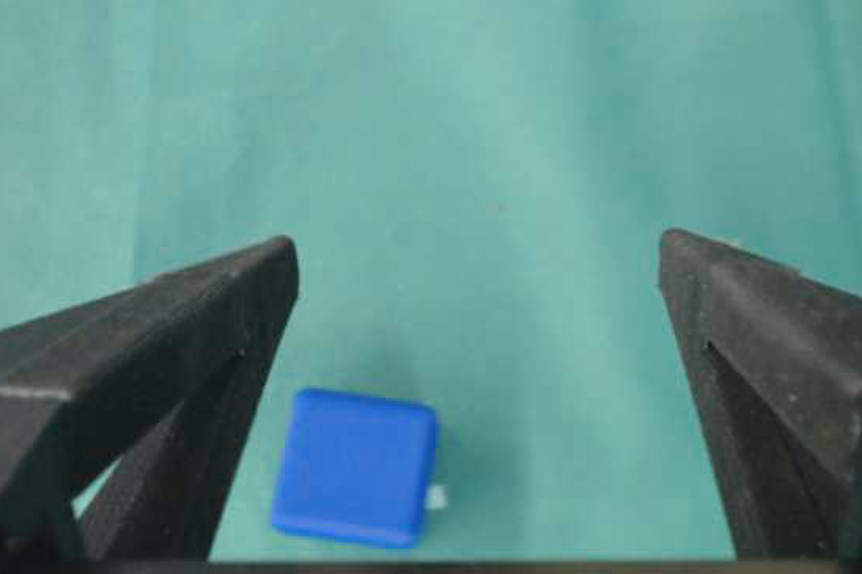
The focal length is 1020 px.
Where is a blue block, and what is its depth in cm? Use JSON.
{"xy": [357, 455], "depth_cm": 28.1}
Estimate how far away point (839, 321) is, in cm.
10.6
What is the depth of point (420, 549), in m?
0.320
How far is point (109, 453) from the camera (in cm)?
10.1
